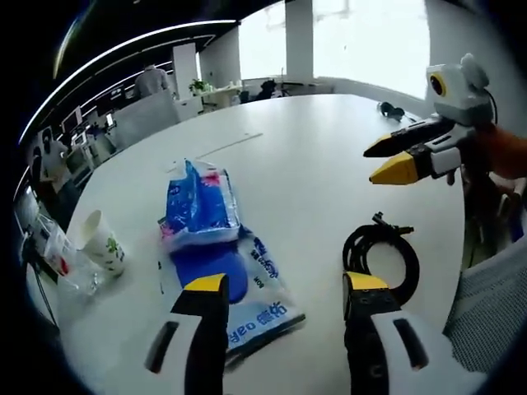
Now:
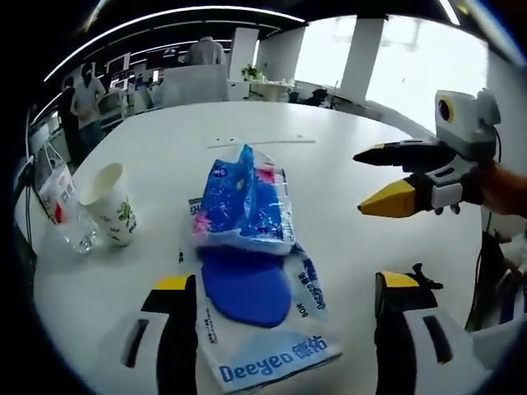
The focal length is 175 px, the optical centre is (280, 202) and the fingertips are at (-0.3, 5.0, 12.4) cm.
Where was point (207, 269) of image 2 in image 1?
[179, 269]
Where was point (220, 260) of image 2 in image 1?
[187, 259]
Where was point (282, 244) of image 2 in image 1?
[229, 231]
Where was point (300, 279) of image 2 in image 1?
[252, 256]
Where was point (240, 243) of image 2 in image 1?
[195, 239]
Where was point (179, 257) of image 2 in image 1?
[158, 266]
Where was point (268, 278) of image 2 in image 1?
[225, 262]
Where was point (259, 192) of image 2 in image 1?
[206, 195]
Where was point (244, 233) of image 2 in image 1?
[194, 230]
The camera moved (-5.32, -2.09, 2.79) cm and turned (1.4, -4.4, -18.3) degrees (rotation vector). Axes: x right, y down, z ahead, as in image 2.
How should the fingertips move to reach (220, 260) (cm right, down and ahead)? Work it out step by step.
Same point in image 1: (187, 259)
Lens distortion: too large to triangulate
Depth by eye: about 15.4 cm
Right of the camera: about -5.8 cm
Down from the camera: about 5.6 cm
Offset = (right, down, depth) - fingertips = (-5.8, 5.6, 15.4) - (-0.3, 5.0, 12.4) = (-5.5, 0.6, 3.0) cm
Would closing now pinch that exact spot? no
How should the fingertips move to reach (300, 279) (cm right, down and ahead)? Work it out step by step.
Same point in image 1: (252, 256)
Lens distortion: small
Corrected for the turn = (252, 256) rotated by (-1.4, 4.4, 18.3) degrees = (249, 251)
Shift in x = 249 - 300 = -51 px
Pixels from centre = 249 - 280 = -31 px
Depth = (focal length * move right - pixels from centre * move ahead) / shift = (175 * (-5.32) - (-31) * 2.79) / (-51) = (-931 - (-86.49)) / (-51) = -844.51 / (-51) = 16.6 cm
Right of the camera: about 2.0 cm
Down from the camera: about 7.9 cm
Offset = (right, down, depth) - fingertips = (2.0, 7.9, 16.6) - (-0.3, 5.0, 12.4) = (2.3, 2.9, 4.2) cm
Would closing now pinch that exact spot? no
